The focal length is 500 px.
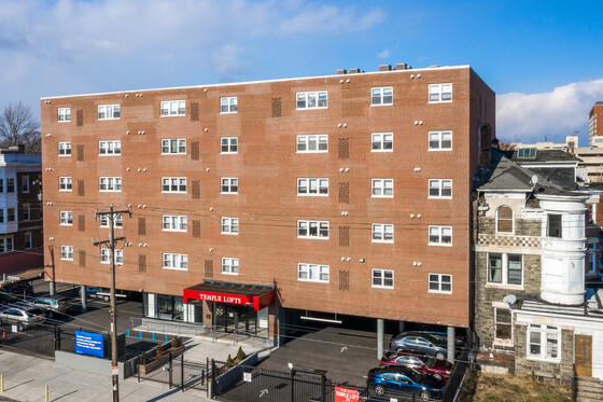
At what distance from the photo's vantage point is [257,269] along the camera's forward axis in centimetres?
3747

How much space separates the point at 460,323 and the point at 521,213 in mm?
8247

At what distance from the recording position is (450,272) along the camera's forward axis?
32384 mm

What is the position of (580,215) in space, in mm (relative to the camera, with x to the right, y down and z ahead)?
(17403, 863, 31598)

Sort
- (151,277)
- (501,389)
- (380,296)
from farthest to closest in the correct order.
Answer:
1. (151,277)
2. (380,296)
3. (501,389)

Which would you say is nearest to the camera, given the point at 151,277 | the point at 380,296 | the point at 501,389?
the point at 501,389

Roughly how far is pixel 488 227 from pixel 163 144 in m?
25.6

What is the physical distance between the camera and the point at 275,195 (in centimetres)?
3683

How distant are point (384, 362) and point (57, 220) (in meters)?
32.0

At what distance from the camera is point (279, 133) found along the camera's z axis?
3657 centimetres

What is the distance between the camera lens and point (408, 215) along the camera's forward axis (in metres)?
33.3

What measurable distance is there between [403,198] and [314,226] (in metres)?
6.61

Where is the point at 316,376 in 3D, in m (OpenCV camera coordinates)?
(0.85, 10.44, 29.75)

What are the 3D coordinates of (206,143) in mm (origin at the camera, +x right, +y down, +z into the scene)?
(-7517, -4504, 38915)

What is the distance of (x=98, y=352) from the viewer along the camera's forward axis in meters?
31.4

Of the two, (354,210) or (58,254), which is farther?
(58,254)

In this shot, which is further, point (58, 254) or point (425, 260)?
point (58, 254)

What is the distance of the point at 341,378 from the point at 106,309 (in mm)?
25184

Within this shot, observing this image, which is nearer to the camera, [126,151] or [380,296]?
[380,296]

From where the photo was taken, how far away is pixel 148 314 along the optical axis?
4257 cm

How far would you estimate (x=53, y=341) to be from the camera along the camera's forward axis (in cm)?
3477

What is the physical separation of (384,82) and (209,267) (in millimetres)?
19309

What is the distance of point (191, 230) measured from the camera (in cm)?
3963
